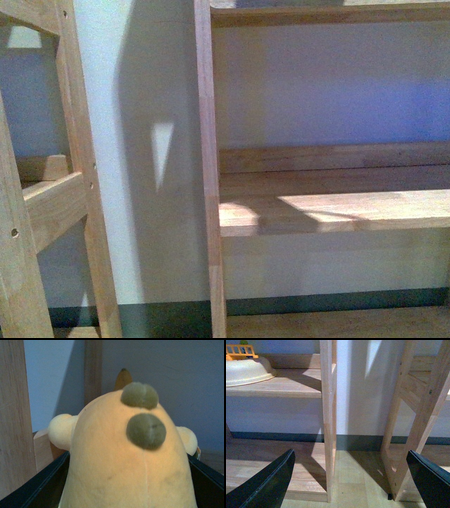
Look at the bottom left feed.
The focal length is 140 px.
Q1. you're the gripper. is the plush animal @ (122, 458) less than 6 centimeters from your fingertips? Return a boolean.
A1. True

